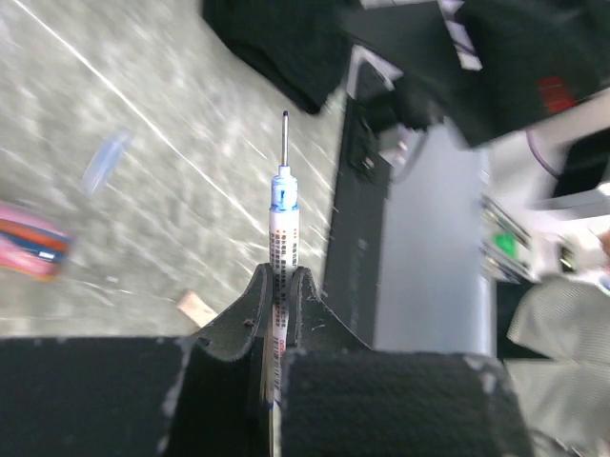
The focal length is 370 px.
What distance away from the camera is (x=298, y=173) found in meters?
0.497

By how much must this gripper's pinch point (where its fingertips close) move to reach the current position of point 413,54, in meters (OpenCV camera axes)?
(0.074, -0.127, 0.080)

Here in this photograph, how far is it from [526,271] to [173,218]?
99.2cm

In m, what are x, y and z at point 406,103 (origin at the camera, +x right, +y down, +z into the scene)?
(0.146, -0.182, 0.528)

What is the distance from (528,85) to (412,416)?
0.720 feet

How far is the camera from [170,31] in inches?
15.46

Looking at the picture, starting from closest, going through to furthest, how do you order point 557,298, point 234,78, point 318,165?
point 234,78 < point 318,165 < point 557,298

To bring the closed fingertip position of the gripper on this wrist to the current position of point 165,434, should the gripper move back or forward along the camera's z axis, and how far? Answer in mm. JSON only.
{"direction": "back", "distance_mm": 117}

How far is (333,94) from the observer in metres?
0.513

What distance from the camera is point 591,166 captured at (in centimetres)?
21.1

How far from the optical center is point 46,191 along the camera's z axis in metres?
0.300

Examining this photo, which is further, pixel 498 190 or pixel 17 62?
pixel 498 190

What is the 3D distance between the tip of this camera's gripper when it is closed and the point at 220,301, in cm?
26.6

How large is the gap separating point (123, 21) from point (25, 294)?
26.8 centimetres

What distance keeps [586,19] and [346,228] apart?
1.279 feet

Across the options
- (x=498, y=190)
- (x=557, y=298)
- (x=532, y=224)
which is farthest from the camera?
(x=498, y=190)

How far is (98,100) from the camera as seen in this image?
13.21 inches

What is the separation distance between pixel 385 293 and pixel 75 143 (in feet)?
1.506

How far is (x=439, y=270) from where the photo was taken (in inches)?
28.38

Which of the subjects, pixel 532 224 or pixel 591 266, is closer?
pixel 591 266

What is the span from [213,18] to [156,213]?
0.238 meters

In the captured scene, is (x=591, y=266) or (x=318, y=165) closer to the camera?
(x=318, y=165)

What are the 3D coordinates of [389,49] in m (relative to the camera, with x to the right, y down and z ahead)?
(0.052, -0.110, 0.224)

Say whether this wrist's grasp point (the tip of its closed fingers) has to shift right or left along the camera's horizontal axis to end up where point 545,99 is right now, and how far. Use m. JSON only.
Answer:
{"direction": "right", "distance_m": 0.131}

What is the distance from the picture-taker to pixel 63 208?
307mm

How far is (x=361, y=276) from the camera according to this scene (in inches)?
21.84

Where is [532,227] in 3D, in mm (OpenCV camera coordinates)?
(674, -11, 1090)
